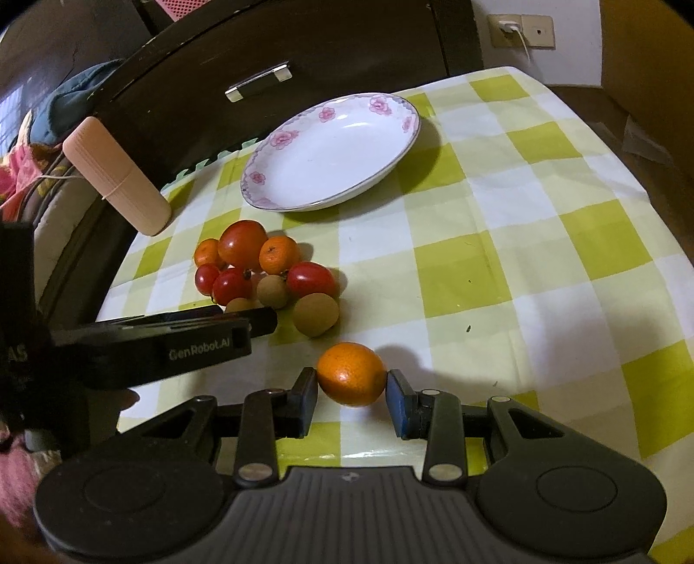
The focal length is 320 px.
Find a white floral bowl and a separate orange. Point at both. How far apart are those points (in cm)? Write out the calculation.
White floral bowl: pixel (326, 155), depth: about 31.0 cm
Separate orange: pixel (350, 371), depth: about 13.4 cm
Gap across the image: about 18.2 cm
Depth gap = 31.0 - 13.4 = 17.6 cm
Distance = sqrt(gap across the image^2 + depth gap^2) = sqrt(18.2^2 + 17.6^2) = 25.3 cm
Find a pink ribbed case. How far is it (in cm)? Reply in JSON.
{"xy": [112, 185], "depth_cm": 29.0}
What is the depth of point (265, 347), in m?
0.227
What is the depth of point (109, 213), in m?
0.399
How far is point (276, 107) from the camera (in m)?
0.367
